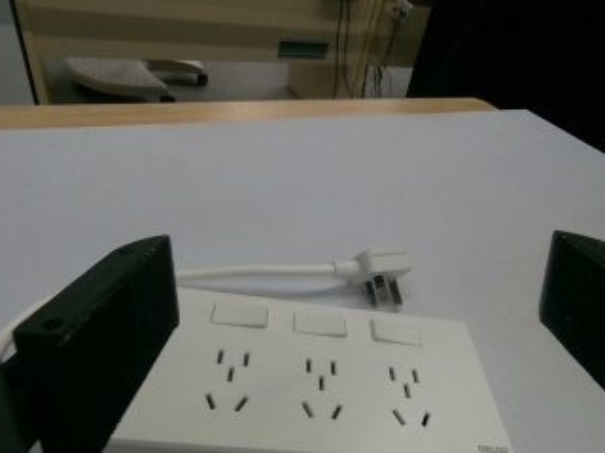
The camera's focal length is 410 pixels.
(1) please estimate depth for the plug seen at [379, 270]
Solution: 26.3 centimeters
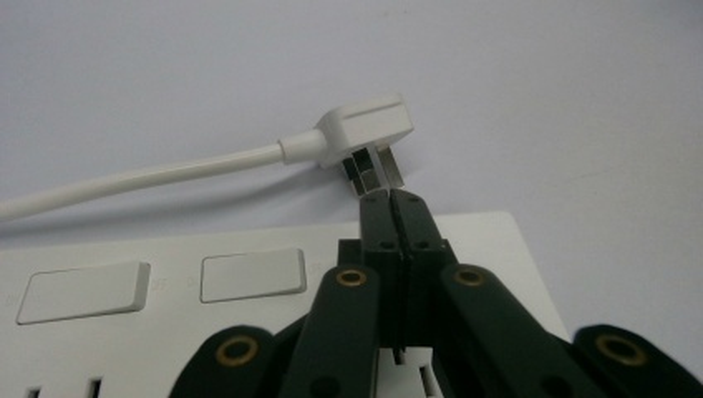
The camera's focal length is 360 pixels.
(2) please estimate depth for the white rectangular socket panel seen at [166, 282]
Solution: 10.1 centimeters
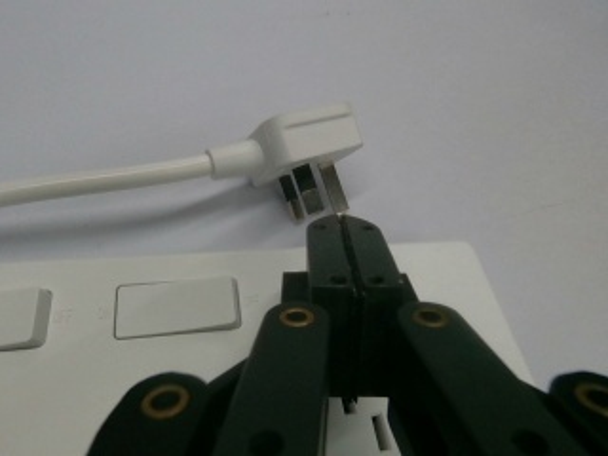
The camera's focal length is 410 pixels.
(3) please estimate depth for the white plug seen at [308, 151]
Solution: 13.2 centimeters
